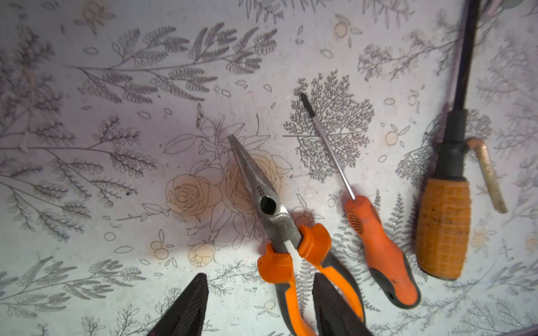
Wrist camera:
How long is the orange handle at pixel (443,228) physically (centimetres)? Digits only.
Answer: 6.2
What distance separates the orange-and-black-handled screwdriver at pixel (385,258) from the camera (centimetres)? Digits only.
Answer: 12.4
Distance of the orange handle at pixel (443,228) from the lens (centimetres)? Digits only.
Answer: 12.3
